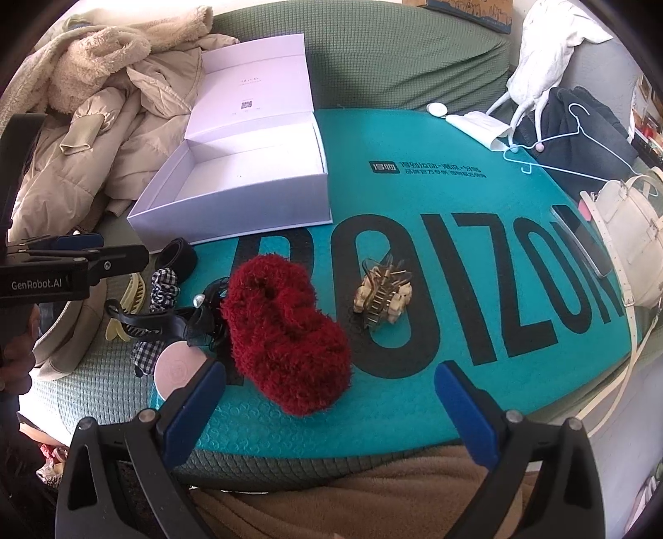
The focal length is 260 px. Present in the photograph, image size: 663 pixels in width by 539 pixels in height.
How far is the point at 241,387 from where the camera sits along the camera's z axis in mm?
170

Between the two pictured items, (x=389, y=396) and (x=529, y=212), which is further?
(x=529, y=212)

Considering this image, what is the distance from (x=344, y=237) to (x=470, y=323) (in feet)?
0.47

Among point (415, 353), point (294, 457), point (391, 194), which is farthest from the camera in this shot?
point (391, 194)

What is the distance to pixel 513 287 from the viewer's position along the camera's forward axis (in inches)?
8.12

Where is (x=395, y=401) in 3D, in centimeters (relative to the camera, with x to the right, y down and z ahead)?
(4.6, 7.9, 16.1)

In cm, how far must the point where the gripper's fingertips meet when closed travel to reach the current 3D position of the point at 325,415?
5.8

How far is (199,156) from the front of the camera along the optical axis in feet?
1.19

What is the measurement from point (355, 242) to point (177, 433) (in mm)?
218

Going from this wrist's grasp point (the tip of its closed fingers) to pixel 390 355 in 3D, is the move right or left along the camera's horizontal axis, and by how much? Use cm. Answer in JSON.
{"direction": "right", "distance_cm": 4.4}

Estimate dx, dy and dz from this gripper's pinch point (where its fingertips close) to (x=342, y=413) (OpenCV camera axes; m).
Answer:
(0.008, 0.049, 0.029)

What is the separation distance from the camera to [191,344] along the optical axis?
0.16 metres

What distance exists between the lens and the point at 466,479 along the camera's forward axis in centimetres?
10.7

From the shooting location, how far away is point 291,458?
143 mm

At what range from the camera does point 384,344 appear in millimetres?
186

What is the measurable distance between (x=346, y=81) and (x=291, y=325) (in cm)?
63.3

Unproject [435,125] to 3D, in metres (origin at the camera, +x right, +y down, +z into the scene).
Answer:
(0.227, -0.346, 0.435)

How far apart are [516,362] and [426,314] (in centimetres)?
9.3

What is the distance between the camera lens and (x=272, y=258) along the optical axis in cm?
17.0

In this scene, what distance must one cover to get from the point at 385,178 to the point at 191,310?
276 millimetres

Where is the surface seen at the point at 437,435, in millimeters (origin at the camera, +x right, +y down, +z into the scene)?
(75, 102, 144)

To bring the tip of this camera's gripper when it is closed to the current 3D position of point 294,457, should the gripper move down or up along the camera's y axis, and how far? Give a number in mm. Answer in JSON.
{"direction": "down", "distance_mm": 76}

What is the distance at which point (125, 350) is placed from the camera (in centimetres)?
18.7

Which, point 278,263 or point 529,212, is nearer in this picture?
point 278,263

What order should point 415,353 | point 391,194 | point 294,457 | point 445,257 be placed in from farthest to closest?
point 391,194 → point 445,257 → point 415,353 → point 294,457

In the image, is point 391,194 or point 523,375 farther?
point 391,194

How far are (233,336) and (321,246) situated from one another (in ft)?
0.42
